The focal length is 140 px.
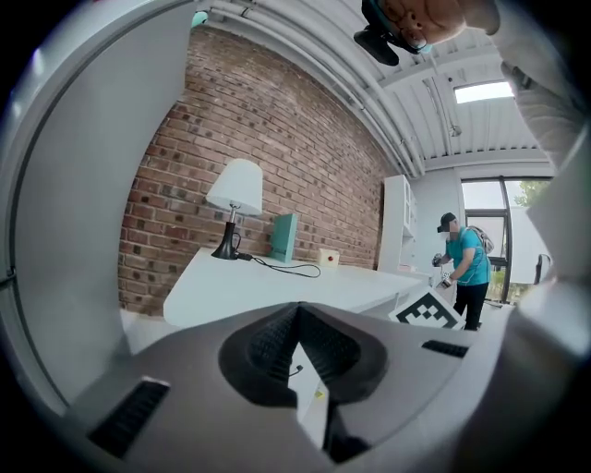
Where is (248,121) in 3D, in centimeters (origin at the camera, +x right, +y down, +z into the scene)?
(-26.0, -63.3, 61.4)

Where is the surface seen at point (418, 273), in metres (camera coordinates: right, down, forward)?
(1.141, 0.346, 1.032)

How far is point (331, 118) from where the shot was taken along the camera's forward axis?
975 millimetres

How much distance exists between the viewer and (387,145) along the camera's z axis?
5.016 ft

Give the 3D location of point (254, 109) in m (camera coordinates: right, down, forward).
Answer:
(-0.241, -0.735, 0.619)

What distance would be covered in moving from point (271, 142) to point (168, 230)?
692mm

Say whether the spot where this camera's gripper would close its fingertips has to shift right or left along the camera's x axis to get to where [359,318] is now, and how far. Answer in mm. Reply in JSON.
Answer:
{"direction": "right", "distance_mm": 32}

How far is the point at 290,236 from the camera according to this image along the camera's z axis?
2.046ft

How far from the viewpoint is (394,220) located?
51.93 inches

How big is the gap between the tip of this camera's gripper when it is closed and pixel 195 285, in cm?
17.5

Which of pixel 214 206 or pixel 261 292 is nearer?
pixel 261 292

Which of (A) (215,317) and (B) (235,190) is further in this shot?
(B) (235,190)

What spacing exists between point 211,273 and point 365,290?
1.250 feet

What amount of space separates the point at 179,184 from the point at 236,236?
0.353m

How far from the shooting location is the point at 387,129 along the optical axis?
1244mm

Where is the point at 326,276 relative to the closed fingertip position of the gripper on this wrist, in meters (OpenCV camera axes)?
(0.098, 0.087, 0.364)

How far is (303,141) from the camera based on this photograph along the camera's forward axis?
0.828 meters

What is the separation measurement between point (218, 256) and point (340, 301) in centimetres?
38.2

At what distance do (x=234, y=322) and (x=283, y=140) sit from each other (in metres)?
0.923

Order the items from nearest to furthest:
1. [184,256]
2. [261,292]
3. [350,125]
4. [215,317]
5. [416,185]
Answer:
[215,317] → [261,292] → [184,256] → [350,125] → [416,185]

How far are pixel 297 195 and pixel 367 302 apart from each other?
707mm

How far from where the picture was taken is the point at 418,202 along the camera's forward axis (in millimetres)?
1924

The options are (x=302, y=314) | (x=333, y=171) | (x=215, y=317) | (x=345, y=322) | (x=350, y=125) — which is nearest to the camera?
(x=345, y=322)

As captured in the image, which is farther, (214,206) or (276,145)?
(276,145)

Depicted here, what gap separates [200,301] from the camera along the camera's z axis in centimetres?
13.9

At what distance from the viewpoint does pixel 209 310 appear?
12.6 centimetres

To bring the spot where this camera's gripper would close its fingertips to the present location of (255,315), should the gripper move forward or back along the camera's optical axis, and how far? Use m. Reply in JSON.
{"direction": "back", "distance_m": 0.027}
